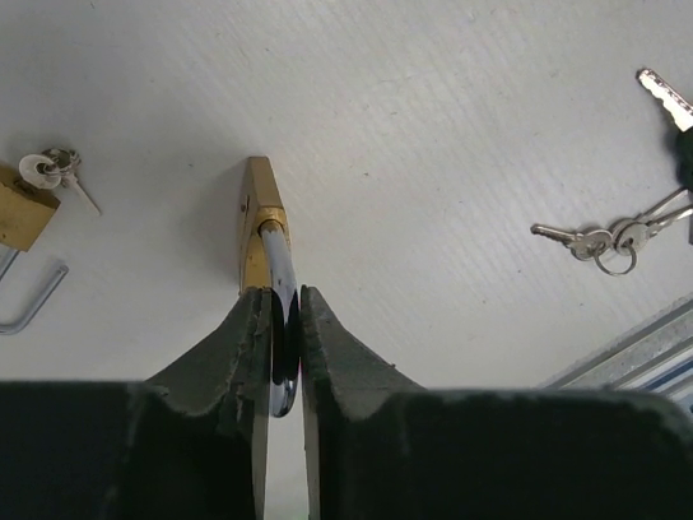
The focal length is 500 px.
**Question:** A hand reaching in from which edge of the photo is less likely to knock the brass padlock seen at (9, 210), right or left?
**Answer:** right

**Question:** If this photo were printed on clear film and viewed from the front, would the thin key seen at (651, 82) be on the left or right of the brass padlock seen at (9, 210)?
**Answer:** right

**Question:** Which is nearer to bumping into the bottom border of the picture: the brass padlock seen at (9, 210) or the thin key seen at (651, 82)?
**Answer:** the brass padlock

**Question:** Using the usual image convention with the origin at the top-left corner, which has a smaller row index: the brass padlock seen at (9, 210) or the thin key seen at (651, 82)?
**Answer:** the thin key

